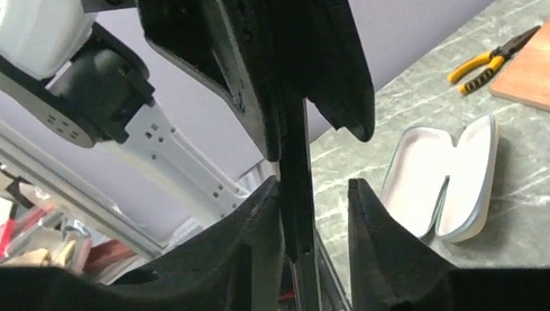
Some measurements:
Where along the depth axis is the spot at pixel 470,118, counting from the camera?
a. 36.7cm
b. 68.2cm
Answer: b
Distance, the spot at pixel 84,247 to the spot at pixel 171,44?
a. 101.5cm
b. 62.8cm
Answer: a
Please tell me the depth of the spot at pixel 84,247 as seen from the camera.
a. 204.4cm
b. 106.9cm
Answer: b
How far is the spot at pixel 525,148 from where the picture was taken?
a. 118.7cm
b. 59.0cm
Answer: b
